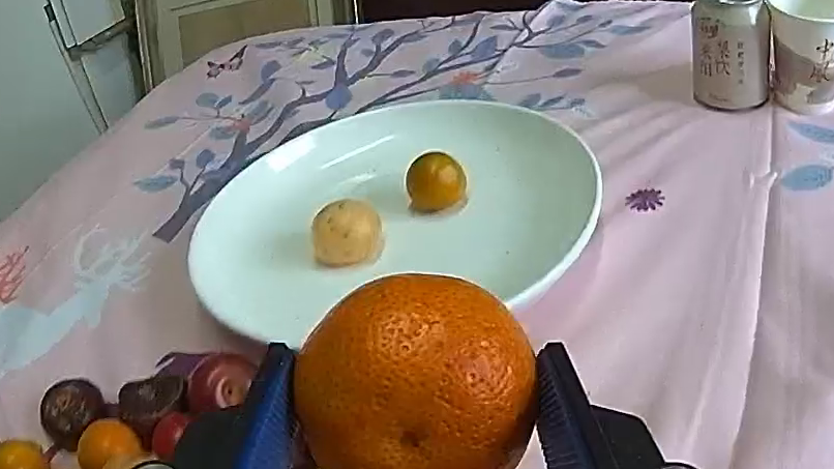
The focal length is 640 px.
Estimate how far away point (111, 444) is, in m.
0.27
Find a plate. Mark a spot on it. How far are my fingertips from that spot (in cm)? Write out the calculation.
Where the fingertips would meet: pixel (425, 374), depth ≈ 12.9 cm
Plate: pixel (527, 218), depth ≈ 38.7 cm
Forward = object depth - fingertip depth = 38.7 - 12.9 = 25.8 cm
Right of the fingertips ≈ 6.5 cm
Down from the fingertips ≈ -2.4 cm
Straight-line distance = √(forward² + right² + down²) = √(25.8² + 6.5² + (-2.4)²) = 26.7 cm
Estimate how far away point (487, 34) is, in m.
0.65
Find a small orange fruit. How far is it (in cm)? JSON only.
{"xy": [417, 373], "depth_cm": 10.2}
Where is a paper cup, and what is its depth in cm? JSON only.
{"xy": [808, 18], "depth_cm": 37.8}
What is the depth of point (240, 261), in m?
0.40
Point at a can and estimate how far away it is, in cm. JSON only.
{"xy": [727, 18], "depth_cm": 42.0}
